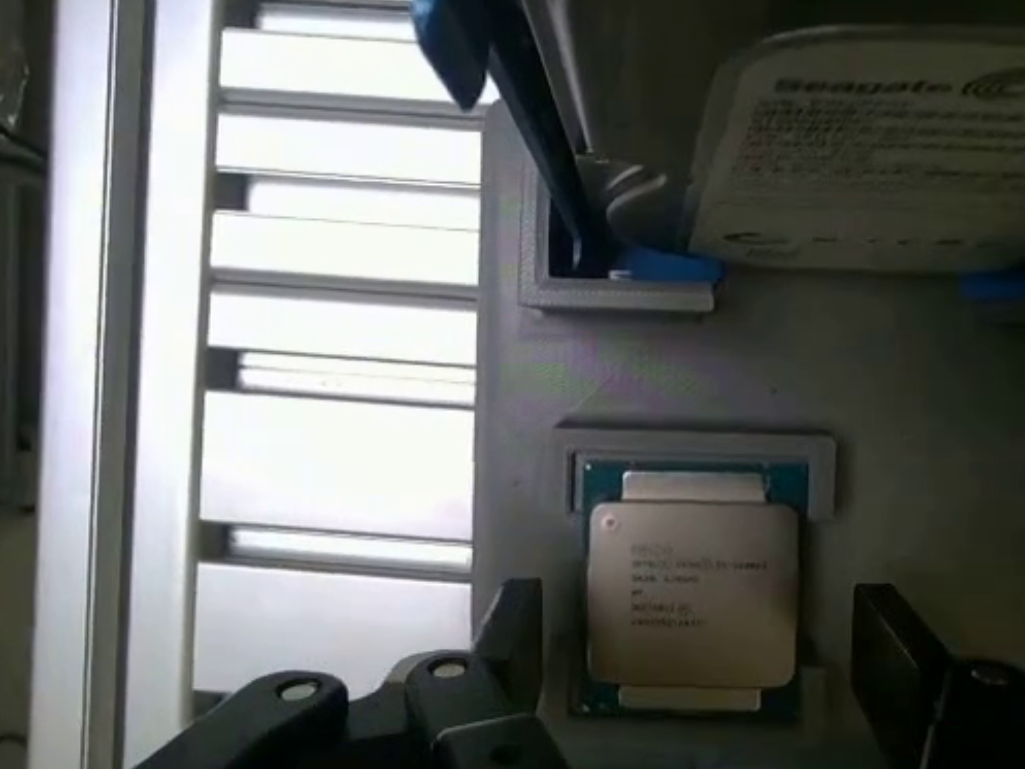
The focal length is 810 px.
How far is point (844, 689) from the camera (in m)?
0.176
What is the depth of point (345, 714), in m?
0.096
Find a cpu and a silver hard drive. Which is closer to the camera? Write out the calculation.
Cpu: at (693, 590), depth ≈ 16.2 cm
Silver hard drive: at (1001, 147), depth ≈ 7.6 cm
Depths: 7.6 < 16.2
Closer to the camera: silver hard drive
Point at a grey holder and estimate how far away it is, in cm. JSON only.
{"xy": [687, 444], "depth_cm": 16.5}
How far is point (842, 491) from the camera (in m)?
0.174
